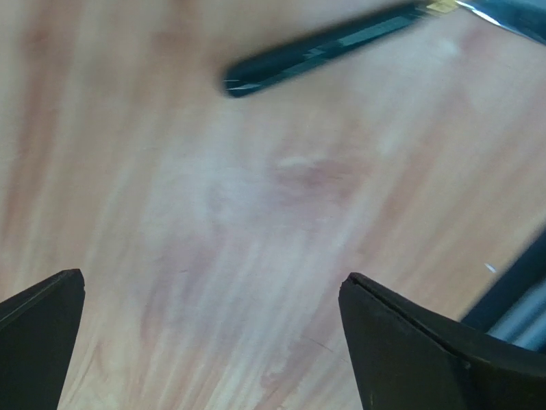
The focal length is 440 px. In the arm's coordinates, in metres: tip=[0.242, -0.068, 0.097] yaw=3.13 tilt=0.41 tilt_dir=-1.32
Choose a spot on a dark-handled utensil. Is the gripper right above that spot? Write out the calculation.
Dark-handled utensil: pixel (285, 62)
Spot straight below the gripper: (230, 188)
Error right in the picture ≈ 0.024 m
Error up in the picture ≈ 0.061 m
Picture right, in the arm's axes = (cos(yaw), sin(yaw)) = (cos(3.13), sin(3.13)) = (-1.000, 0.012)
Picture up, in the arm's axes = (-sin(yaw), cos(yaw)) = (-0.012, -1.000)
Move = error right * picture right + error up * picture up = 0.024 * (-1.000, 0.012) + 0.061 * (-0.012, -1.000) = (-0.025, -0.061) m
Goal = tip + move = (0.242, -0.068) + (-0.025, -0.061) = (0.217, -0.129) m
Length of the move = sqrt((-0.025)^2 + (-0.061)^2) = 0.066 m
Lined up (within 0.02 m)? 0.066 >= 0.02, so no
